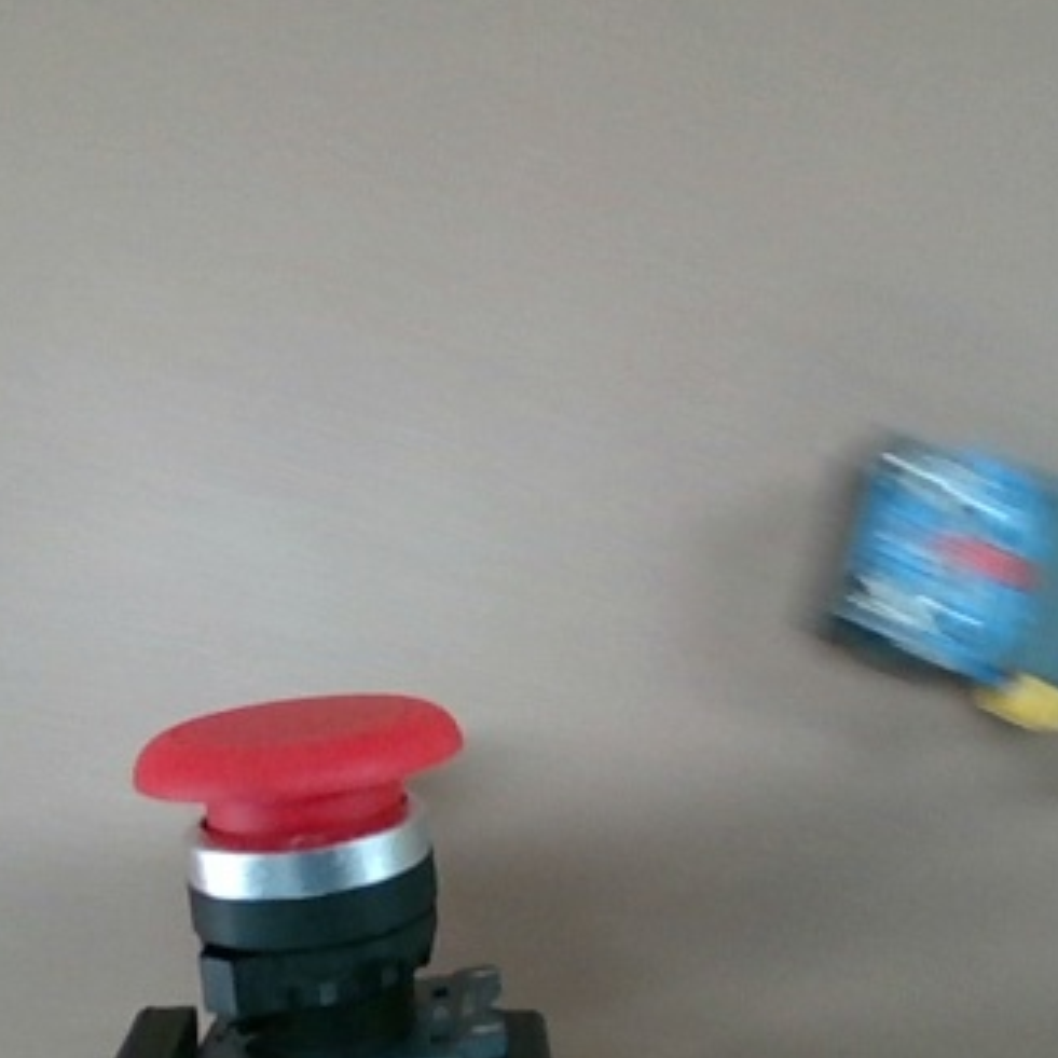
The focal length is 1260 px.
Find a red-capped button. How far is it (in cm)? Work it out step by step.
Position in the image: (286, 774)
Edges: (146, 795), (453, 751)
Apparent span = √((453 - 146)² + (795 - 751)²) = 310 px
Physical span ≈ 3.8 cm
Depth = focal length × physical span / apparent span = 1260 × 3.8 / 310 = 15.4 cm
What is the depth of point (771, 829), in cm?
22.3
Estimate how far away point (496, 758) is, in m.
0.223
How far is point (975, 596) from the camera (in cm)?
20.1
